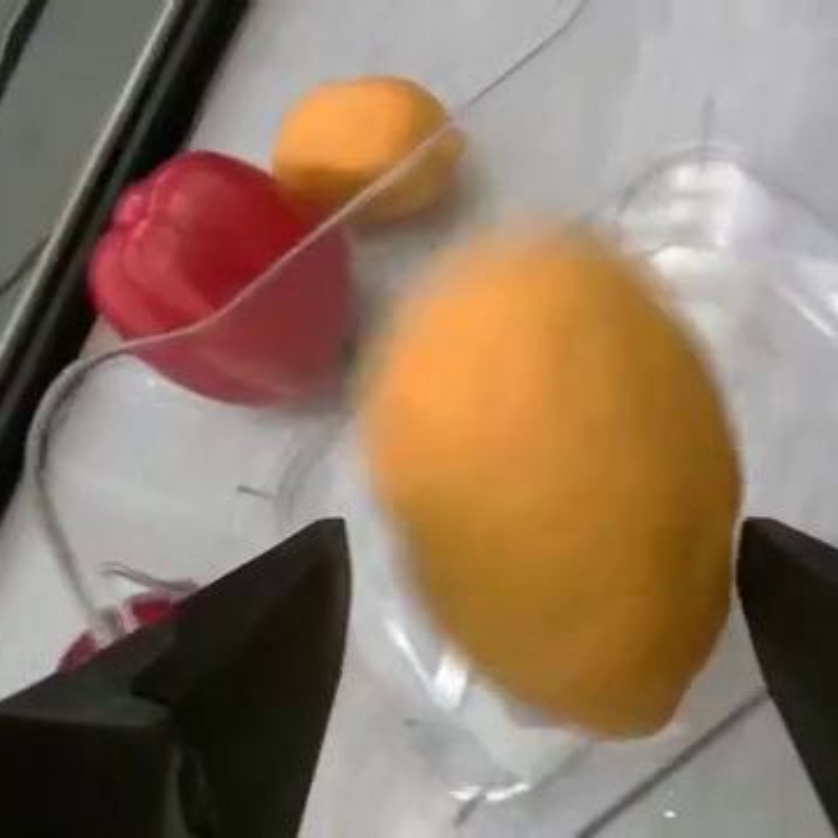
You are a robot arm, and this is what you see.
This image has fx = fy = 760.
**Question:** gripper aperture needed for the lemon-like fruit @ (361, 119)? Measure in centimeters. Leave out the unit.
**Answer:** 4

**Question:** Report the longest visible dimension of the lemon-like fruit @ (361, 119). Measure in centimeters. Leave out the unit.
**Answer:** 7

